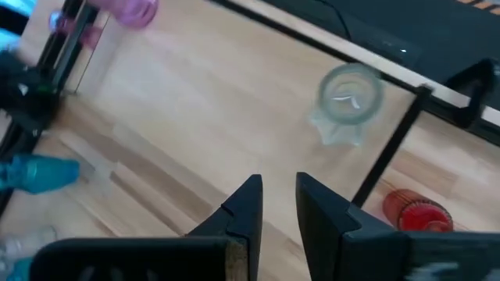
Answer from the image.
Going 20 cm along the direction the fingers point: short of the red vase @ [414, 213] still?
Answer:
no
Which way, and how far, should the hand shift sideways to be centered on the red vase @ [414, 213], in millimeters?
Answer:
Something like 176 mm to the right.
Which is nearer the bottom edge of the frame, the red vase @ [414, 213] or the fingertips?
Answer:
The red vase @ [414, 213] is closer to the bottom edge than the fingertips.
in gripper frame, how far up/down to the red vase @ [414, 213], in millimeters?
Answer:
Move 128 mm down.
